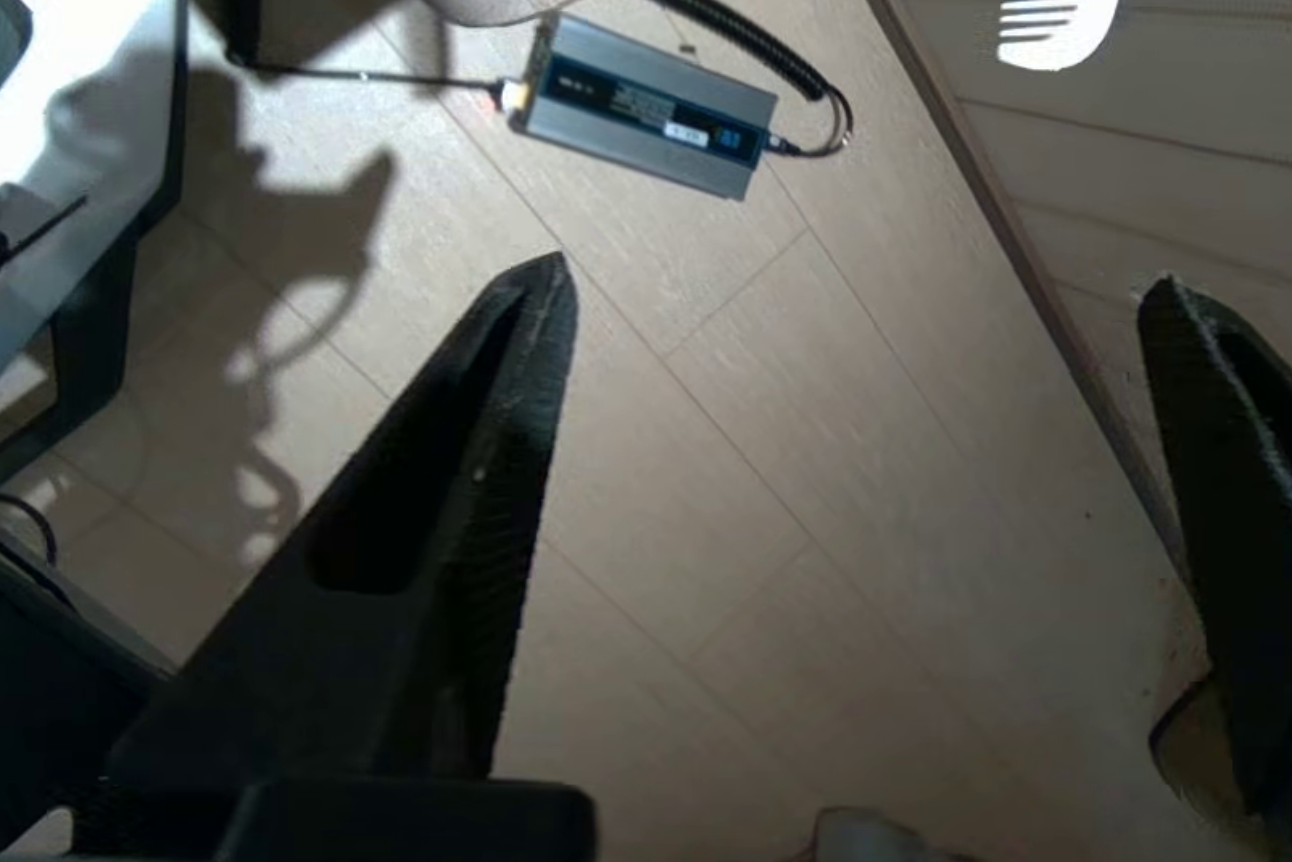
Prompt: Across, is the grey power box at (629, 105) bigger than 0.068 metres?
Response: yes

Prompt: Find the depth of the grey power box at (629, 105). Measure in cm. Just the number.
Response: 90.6

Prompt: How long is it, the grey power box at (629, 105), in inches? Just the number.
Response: 8.9

